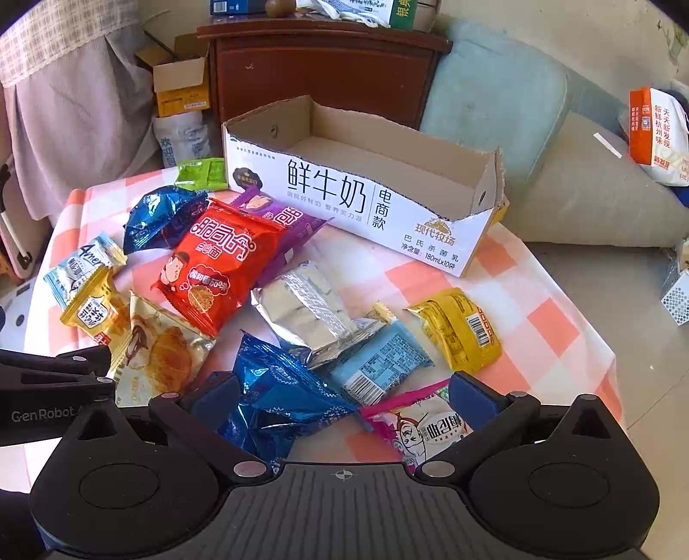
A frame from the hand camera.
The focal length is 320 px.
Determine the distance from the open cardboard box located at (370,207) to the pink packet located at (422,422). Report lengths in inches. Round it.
7 inches.
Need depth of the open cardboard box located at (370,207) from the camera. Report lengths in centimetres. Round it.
28 centimetres.
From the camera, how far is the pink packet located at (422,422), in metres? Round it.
0.19 metres.
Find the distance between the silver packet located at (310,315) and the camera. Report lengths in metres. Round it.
0.23 metres.
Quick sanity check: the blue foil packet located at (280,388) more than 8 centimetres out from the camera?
Yes.
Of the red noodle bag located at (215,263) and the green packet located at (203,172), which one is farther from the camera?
The green packet.
